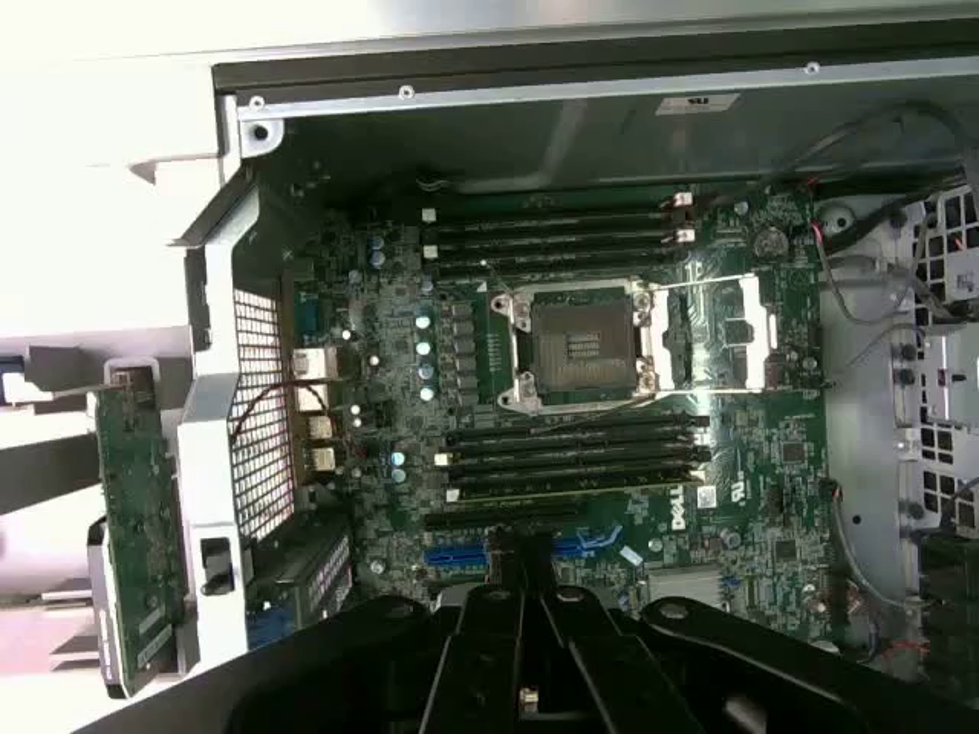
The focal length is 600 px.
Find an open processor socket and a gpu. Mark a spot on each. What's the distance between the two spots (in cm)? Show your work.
Open processor socket: pixel (582, 346), depth ≈ 34.9 cm
Gpu: pixel (136, 519), depth ≈ 30.5 cm
Difference across the image ≈ 25.0 cm
Depth difference = 34.9 − 30.5 = 4.4 cm
Straight-line distance = √(difference across the image² + depth difference²) = √(25.0² + 4.4²) = 25.4 cm
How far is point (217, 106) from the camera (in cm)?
19.9
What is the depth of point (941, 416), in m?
0.28
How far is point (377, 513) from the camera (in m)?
0.35
